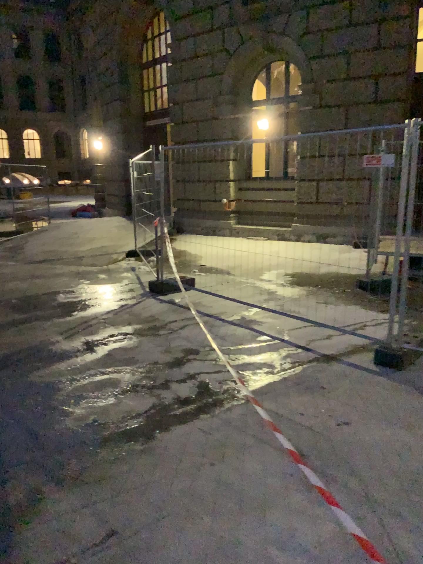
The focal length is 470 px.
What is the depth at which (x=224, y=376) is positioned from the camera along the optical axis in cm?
368

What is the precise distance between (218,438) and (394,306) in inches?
77.3

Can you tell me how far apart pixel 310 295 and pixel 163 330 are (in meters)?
1.53

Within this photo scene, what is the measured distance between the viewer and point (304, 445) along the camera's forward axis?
8.93 ft

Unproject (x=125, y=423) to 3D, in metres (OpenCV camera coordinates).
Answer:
(-0.54, 0.94, 2.98)

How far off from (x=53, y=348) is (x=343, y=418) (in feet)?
8.65

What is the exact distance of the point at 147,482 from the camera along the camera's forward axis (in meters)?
2.39

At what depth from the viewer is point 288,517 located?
2.14 metres

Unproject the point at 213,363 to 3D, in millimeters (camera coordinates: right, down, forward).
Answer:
(26, 739, 3947)

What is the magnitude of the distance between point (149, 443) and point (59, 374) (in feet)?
4.24

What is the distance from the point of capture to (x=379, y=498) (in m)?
2.27

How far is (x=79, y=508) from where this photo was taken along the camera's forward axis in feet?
7.20

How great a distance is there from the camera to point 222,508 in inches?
86.3

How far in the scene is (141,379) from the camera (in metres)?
3.64

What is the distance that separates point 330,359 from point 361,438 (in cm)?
123

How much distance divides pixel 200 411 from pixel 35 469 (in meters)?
1.08

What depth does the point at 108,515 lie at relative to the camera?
215 cm

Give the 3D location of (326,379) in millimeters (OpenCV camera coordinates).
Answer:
(892, 797, 3621)
